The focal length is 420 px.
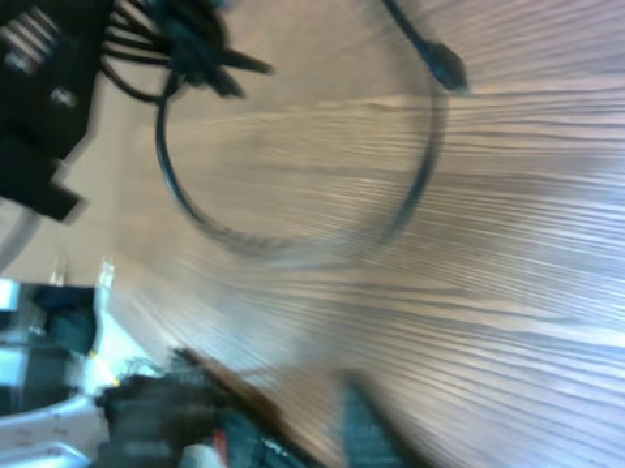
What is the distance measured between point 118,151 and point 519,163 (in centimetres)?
85.5

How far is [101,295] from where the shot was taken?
3.119 feet

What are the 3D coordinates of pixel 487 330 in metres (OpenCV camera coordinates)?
(0.128, 0.071, 0.325)

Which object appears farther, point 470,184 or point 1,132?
point 470,184

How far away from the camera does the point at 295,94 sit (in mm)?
526

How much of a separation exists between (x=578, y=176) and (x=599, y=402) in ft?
0.468

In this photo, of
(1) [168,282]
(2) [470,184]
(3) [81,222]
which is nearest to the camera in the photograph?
(2) [470,184]

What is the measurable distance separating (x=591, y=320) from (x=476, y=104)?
0.590ft

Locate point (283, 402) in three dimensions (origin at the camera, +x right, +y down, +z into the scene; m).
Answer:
(-0.033, 0.187, 0.468)

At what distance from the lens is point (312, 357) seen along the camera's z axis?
44.6 centimetres

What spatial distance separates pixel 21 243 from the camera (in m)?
0.818

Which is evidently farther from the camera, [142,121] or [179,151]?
[142,121]

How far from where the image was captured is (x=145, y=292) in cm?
77.4

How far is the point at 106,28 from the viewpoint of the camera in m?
0.165

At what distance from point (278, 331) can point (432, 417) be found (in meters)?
0.201

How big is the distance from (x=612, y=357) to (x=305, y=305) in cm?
26.9

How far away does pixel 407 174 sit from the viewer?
0.392m

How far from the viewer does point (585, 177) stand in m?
0.294

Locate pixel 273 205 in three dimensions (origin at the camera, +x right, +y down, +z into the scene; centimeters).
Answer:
(-5.0, -3.6, 52.7)

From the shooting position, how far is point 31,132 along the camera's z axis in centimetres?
14.9

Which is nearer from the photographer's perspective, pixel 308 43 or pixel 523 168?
pixel 523 168

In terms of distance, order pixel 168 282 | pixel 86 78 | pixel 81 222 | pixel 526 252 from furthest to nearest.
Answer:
pixel 81 222 → pixel 168 282 → pixel 526 252 → pixel 86 78

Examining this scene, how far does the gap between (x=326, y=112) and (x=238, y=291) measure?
254mm
